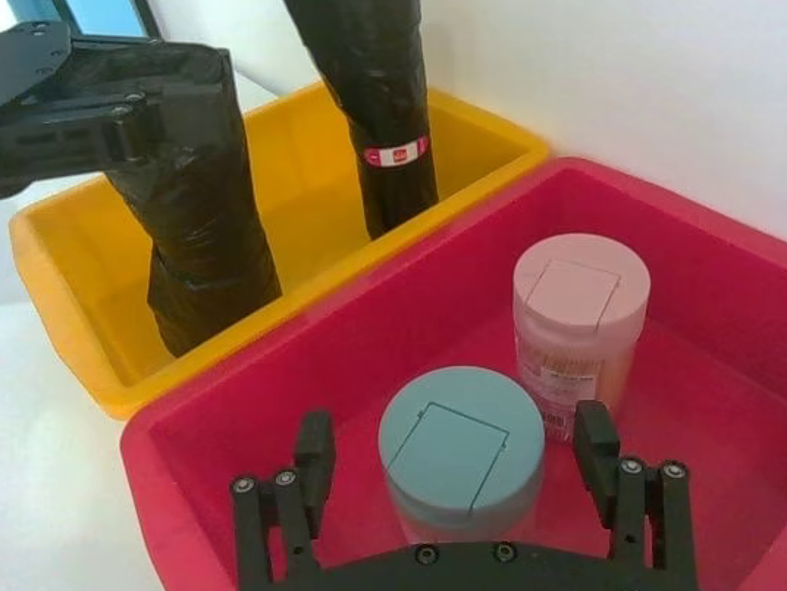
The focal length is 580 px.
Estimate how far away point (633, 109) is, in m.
0.268
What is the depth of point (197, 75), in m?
0.194
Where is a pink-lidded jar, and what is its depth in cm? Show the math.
Pixel: (580, 285)
Edges: (516, 337), (637, 337)
Apparent size = 637 - 516 = 121 px
Real size ≈ 4.4 cm
Distance from the camera = focal length * real size / apparent size = 580 * 4.4 / 121 = 21.1 cm
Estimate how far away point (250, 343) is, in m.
0.227
